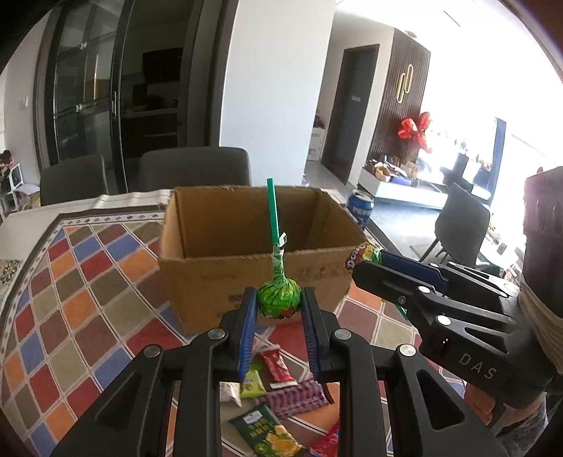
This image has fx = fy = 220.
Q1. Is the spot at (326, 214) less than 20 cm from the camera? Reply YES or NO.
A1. NO

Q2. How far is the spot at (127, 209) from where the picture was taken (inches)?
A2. 18.9

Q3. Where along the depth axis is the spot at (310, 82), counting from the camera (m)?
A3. 1.091

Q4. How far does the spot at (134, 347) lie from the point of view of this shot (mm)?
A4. 226

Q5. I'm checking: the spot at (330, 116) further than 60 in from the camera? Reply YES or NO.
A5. YES

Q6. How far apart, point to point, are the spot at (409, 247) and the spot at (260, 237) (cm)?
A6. 201.4

